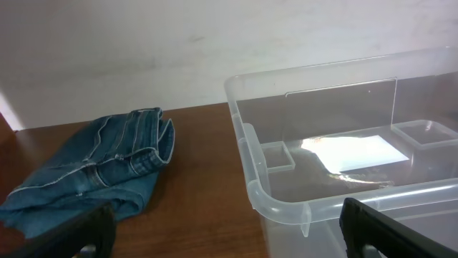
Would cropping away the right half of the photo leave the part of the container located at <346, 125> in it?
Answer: no
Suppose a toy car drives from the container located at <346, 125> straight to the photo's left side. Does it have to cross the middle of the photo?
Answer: yes
